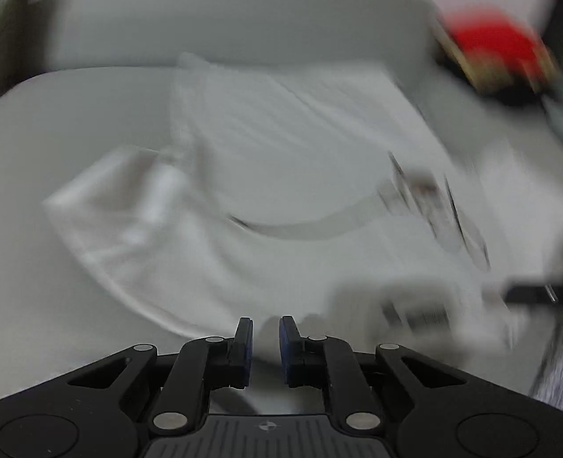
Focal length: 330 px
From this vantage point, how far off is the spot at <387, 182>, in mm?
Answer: 362 millimeters.
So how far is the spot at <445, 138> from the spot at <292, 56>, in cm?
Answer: That's roughly 30.9 centimeters.
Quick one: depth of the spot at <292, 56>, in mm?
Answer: Estimated at 551 millimeters.
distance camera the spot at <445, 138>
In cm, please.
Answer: About 48.6 centimeters from the camera.
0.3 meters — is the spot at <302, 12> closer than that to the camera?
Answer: no
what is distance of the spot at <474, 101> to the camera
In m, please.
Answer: Its depth is about 0.508 meters.
